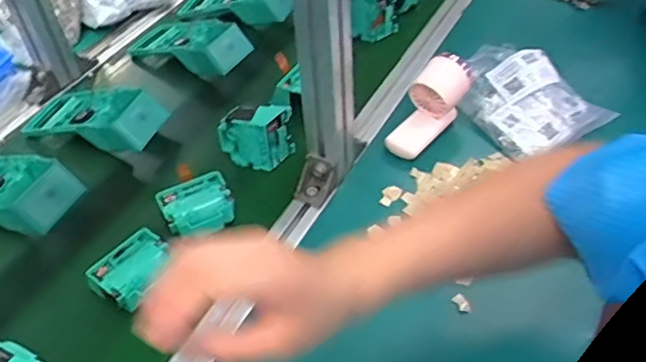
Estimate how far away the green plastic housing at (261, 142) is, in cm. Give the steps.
Opposite edges: (219, 142), (294, 142)
Actual span ≈ 9.1 cm
Apparent span = 294 - 219 = 75 px
Focal length ≈ 610 px
Depth = focal length * actual span / apparent span = 610 * 9.1 / 75 = 74.0 cm
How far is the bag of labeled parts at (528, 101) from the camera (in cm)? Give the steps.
Opposite edges: (475, 52), (578, 139)
Actual span ≈ 17.2 cm
Apparent span = sqrt((578 - 475)^2 + (139 - 52)^2) = 135 px
Depth = focal length * actual span / apparent span = 610 * 17.2 / 135 = 77.7 cm
